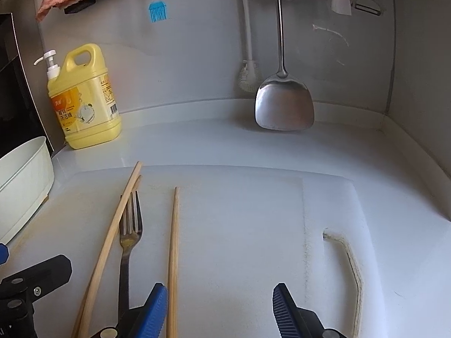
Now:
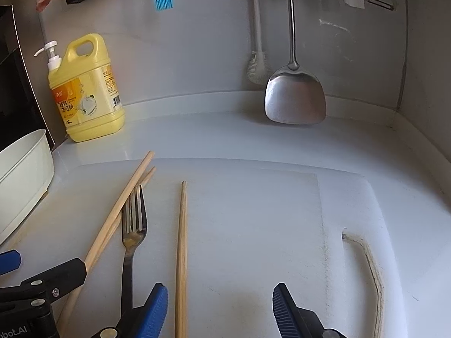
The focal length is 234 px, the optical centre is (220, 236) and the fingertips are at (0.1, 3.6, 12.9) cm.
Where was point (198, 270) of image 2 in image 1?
[189, 269]
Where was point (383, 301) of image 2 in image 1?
[362, 295]
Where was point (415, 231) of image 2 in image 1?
[398, 230]
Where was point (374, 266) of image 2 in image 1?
[354, 263]
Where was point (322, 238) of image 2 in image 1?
[304, 237]
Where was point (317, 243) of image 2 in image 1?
[299, 242]
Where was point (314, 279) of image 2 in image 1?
[295, 275]
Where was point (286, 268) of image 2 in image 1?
[270, 265]
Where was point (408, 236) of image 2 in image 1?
[392, 235]
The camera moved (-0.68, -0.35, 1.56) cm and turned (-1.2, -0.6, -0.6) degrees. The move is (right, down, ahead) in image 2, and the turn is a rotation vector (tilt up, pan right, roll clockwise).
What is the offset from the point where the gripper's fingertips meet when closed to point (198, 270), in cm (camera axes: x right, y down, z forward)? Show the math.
Same point in image 1: (189, 269)
Lens distortion: small
Corrected for the turn = (189, 269) rotated by (1.2, 0.6, 0.6) degrees = (191, 264)
Shift in x = 191 - 198 = -7 px, too small to triangulate
Estimated depth ≈ 15.6 cm
Right of the camera = (x - centre x) * depth / focal length = (198 - 220) * 15.6 / 234 = -1.5 cm
Down from the camera = (y - centre y) * depth / focal length = (270 - 236) * 15.6 / 234 = 2.3 cm
From the fingertips = (right, down, depth) - fingertips = (-1.5, 2.3, 15.6) - (0.1, 3.6, 12.9) = (-1.6, -1.3, 2.7) cm
Between the fingers? no
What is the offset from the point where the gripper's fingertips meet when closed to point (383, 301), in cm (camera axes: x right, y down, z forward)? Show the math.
Same point in image 1: (362, 295)
Lens distortion: too large to triangulate
Estimated depth ≈ 12.5 cm
Right of the camera ≈ 11.0 cm
Down from the camera ≈ 4.4 cm
From the fingertips = (right, down, depth) - fingertips = (11.0, 4.4, 12.5) - (0.1, 3.6, 12.9) = (10.9, 0.8, -0.4) cm
Between the fingers? no
